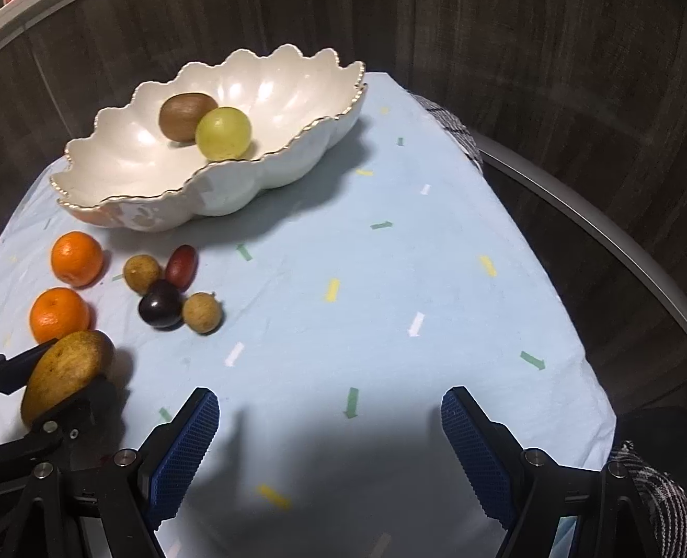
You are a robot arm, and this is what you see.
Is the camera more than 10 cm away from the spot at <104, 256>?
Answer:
yes
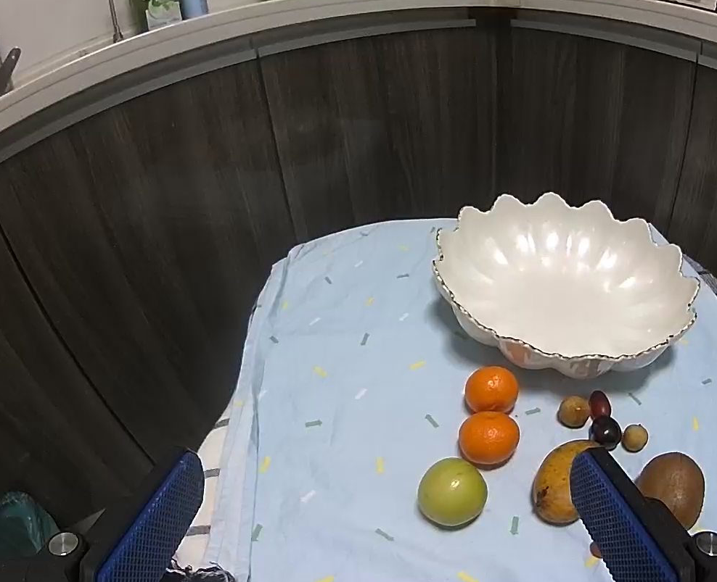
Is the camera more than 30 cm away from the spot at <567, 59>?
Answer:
yes
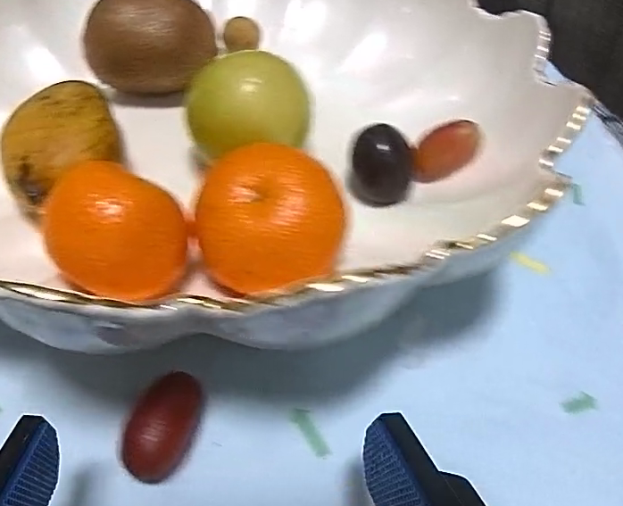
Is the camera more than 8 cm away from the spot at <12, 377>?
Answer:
yes
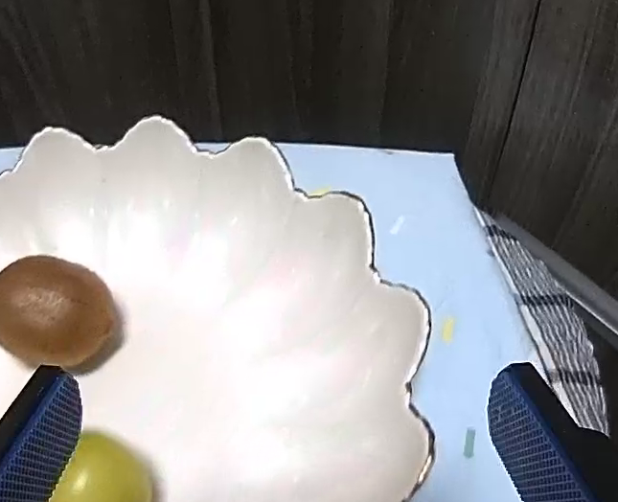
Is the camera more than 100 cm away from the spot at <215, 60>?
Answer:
no
